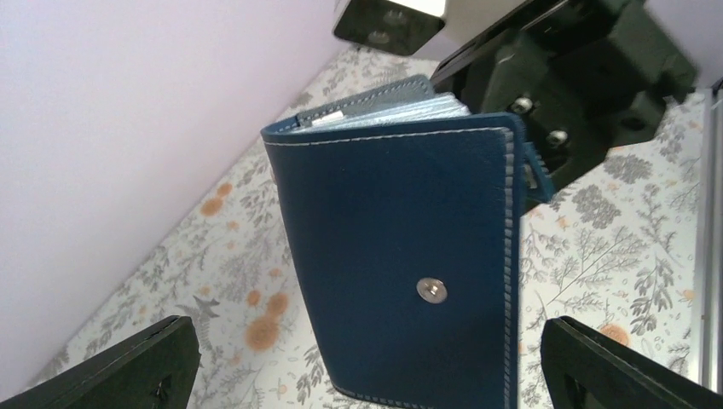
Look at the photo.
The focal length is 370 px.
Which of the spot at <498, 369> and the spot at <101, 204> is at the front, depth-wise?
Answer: the spot at <498, 369>
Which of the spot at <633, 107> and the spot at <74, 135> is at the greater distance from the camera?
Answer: the spot at <74, 135>
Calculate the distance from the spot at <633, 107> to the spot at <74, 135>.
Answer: 57.1 centimeters
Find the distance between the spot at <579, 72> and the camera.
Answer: 13.8 centimeters
